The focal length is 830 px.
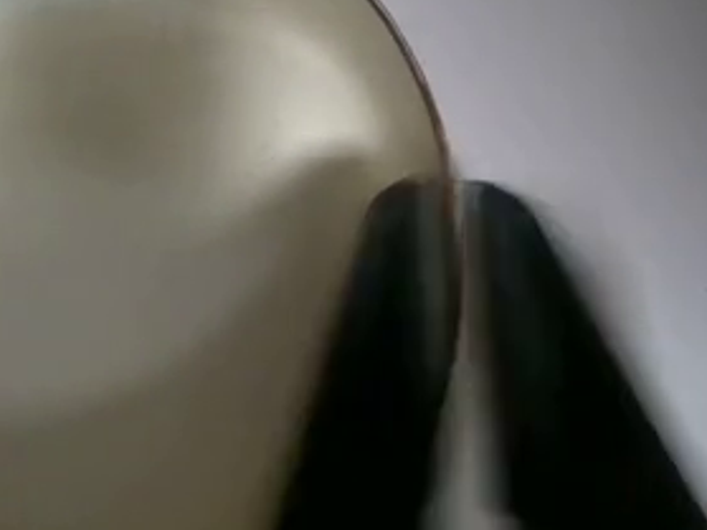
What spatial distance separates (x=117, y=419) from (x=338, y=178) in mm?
59

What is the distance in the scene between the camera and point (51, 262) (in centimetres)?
15.7

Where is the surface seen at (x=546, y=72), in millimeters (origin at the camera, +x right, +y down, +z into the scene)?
(36, -36, 154)

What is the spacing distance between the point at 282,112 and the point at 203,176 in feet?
0.062

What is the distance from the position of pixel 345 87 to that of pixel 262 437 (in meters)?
0.065

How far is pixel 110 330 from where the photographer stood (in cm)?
15.5

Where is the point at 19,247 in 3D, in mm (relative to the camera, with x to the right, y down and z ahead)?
(-62, -4, 158)

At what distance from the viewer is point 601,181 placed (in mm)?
149

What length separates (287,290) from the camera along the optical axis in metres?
0.153

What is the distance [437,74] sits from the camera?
0.516 feet

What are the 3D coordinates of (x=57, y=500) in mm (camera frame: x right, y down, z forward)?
(-53, 42, 153)

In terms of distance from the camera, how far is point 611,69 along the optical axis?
152 mm

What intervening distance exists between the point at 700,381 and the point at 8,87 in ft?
0.451

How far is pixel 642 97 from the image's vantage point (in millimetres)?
150

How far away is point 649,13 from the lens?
6.01 inches

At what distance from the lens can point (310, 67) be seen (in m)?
0.153

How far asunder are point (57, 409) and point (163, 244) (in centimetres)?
3.5

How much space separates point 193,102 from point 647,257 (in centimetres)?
8.8
